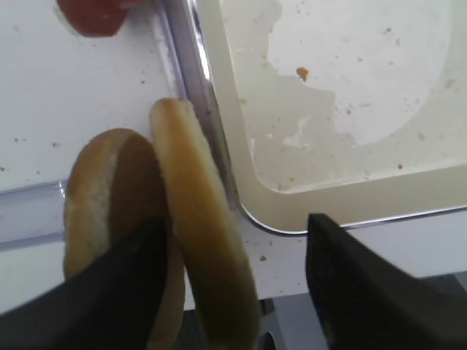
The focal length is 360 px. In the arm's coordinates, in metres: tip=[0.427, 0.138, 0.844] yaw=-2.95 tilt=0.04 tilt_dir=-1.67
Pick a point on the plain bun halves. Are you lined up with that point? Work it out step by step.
Plain bun halves: pixel (198, 227)
Where the gripper would land: (237, 240)
Error right in the image ≈ -0.012 m
Error up in the image ≈ 0.019 m
Image right, in the arm's axes = (cos(yaw), sin(yaw)) = (cos(-2.95), sin(-2.95)) = (-0.982, -0.190)
Image up, in the arm's axes = (-sin(yaw), cos(yaw)) = (0.190, -0.982)
Move = error right × image right + error up × image up = -0.012 × (-0.982, -0.190) + 0.019 × (0.190, -0.982) = (0.015, -0.016) m
Target = tip + move = (0.427, 0.138) + (0.015, -0.016) = (0.442, 0.122) m
Distance to move = √(0.015² + (-0.016)²) = 0.022 m
Lined up (within 0.02 m)? 0.022 ≥ 0.02, so no
